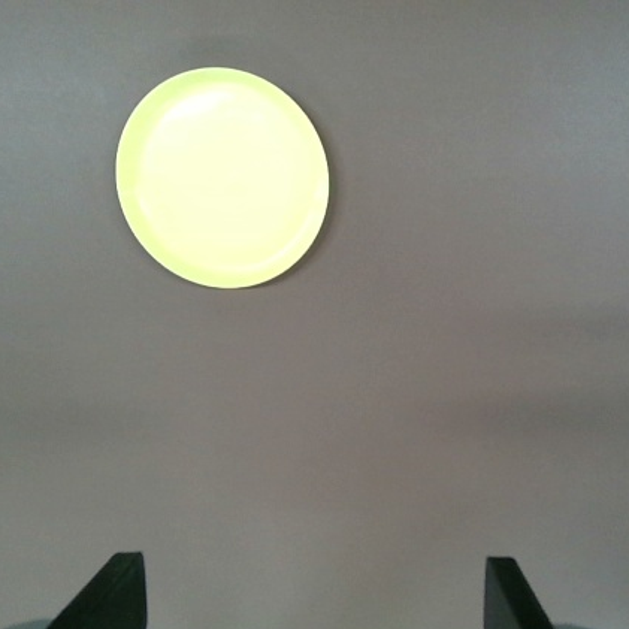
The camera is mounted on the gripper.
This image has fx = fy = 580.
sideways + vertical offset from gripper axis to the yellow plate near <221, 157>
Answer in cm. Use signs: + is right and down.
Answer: [-10.7, -19.8]
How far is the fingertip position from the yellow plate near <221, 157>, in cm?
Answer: 43.4
